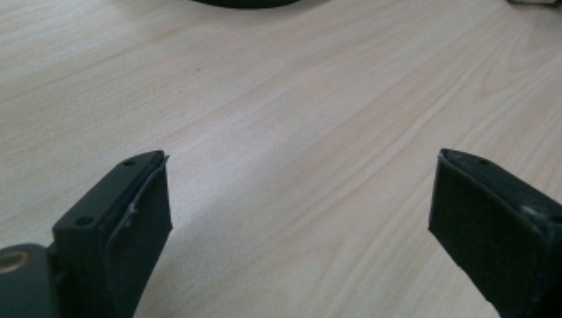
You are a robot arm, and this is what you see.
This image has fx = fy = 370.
Is pixel (446,11) at less than 0.4m from the camera? Answer: Yes
Determine whether pixel (554,317) is positioned at a distance of less than 0.099m from the camera. Answer: Yes
Distance of pixel (188,188) from camera < 0.3m? Answer: Yes
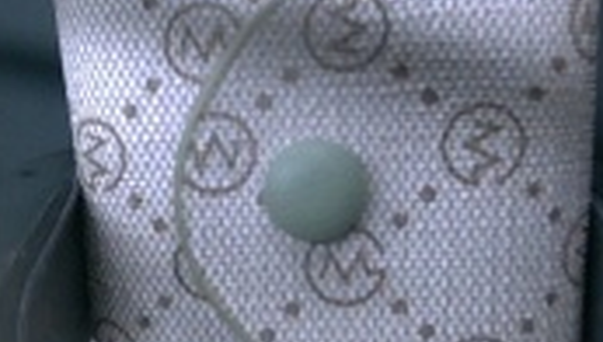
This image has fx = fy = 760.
Is pixel (102,85) at less than 0.05m from the camera? Answer: No
Determine whether pixel (528,225) is positioned at a distance of less than 0.1m from the camera. Answer: Yes
Distance of pixel (576,19) from camera < 0.2m? Answer: Yes
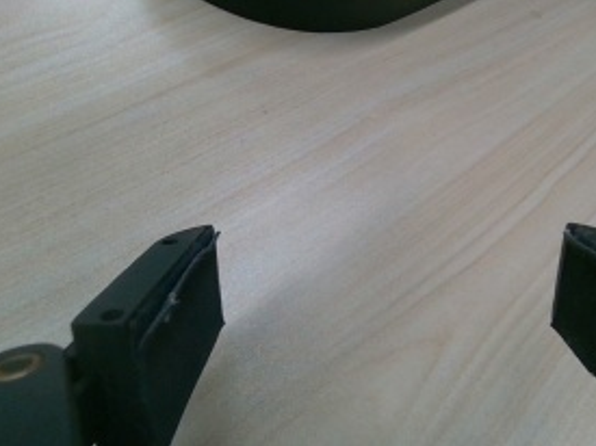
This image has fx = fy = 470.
Is pixel (14,384) at less than 0.04m from the camera? Answer: No
Determine whether pixel (484,24) is positioned at a distance of less than 0.1m from the camera. Answer: No
Distance of pixel (241,16) from camera < 0.4m? Answer: Yes
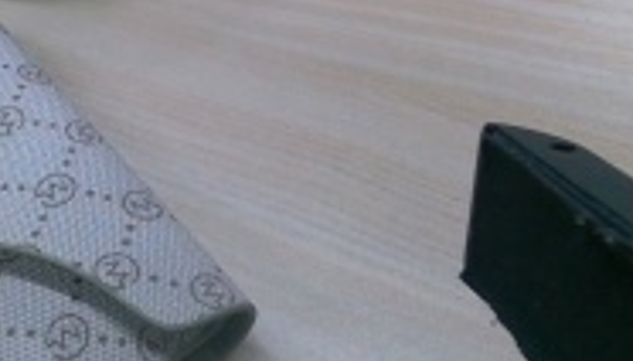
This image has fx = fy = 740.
Is pixel (66,315) at less than 0.08m from the camera? Answer: No
Determine whether pixel (590,165) is positioned at a distance of less than 0.06m from the camera. Answer: No
Distance of pixel (467,110) from camera < 0.1m? Answer: No
